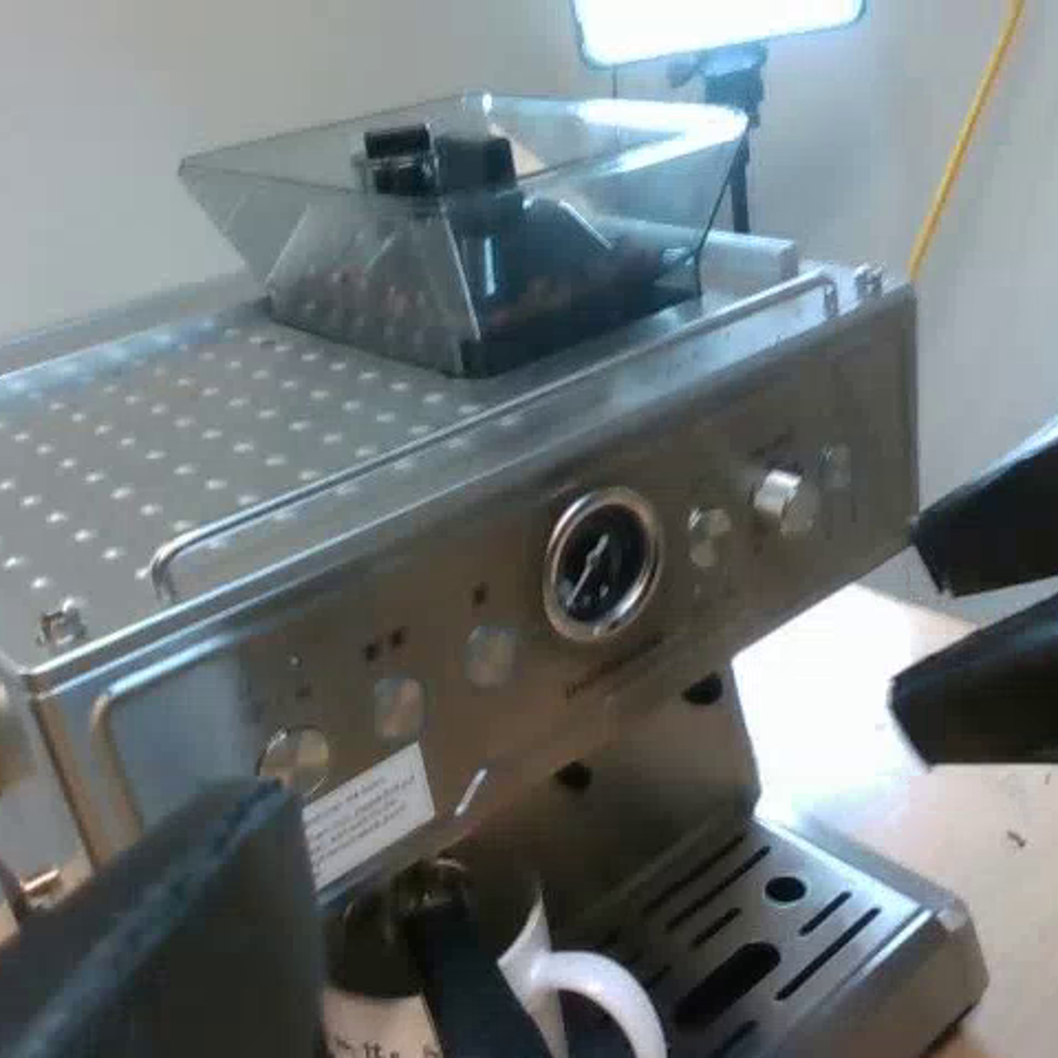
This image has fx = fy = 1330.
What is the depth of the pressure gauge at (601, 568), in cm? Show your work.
Actual size: about 4.5 cm
Edge pixels: (601, 490), (601, 640)
Apparent size = 640 - 490 = 150 px
Distance from the camera = focal length * actual size / apparent size = 1330 * 4.5 / 150 = 39.9 cm
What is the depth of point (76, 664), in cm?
28.2
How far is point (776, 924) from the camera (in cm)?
56.6
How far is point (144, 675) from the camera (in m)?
0.291
